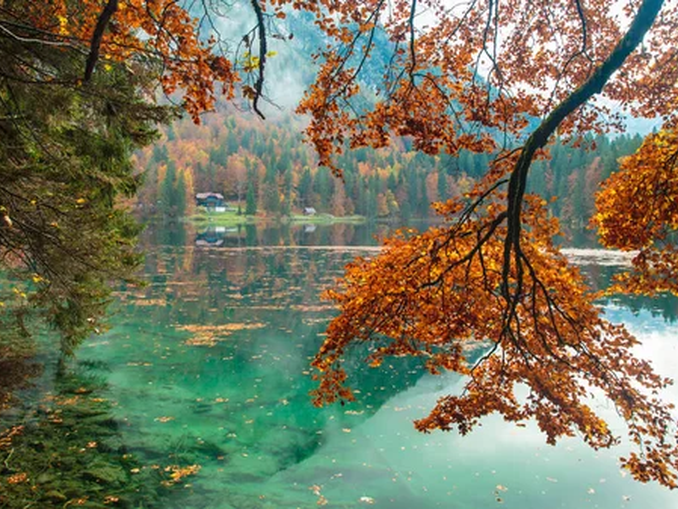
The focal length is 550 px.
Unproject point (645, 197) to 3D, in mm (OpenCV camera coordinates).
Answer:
(3912, -735, 7309)

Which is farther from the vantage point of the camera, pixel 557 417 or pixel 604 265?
pixel 604 265

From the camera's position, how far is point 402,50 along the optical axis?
5434mm

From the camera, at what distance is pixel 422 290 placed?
259 inches

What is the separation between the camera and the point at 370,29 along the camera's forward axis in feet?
15.7

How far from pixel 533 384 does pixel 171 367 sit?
10.5m

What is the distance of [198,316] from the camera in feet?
71.9

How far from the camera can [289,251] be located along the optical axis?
4954 cm

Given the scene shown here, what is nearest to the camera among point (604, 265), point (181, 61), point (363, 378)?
point (181, 61)

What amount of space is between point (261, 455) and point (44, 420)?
4144 millimetres

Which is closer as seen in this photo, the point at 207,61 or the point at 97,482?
the point at 207,61

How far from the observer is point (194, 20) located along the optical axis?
4.42 meters

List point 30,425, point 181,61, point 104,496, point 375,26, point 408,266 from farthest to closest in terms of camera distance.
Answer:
1. point 30,425
2. point 104,496
3. point 408,266
4. point 375,26
5. point 181,61

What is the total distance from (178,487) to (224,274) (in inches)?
1030

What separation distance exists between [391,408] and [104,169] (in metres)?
8.80

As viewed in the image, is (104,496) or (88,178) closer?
(104,496)

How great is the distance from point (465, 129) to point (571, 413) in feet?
12.3

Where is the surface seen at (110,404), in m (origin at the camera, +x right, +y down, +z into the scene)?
(-4.93, 3.23, 11.66)

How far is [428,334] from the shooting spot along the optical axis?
684 cm

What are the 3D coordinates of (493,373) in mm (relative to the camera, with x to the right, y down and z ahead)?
(2088, 1626, 7659)

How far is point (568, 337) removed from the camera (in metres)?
8.09

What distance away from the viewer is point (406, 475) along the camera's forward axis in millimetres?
9715

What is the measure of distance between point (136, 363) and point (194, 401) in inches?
139
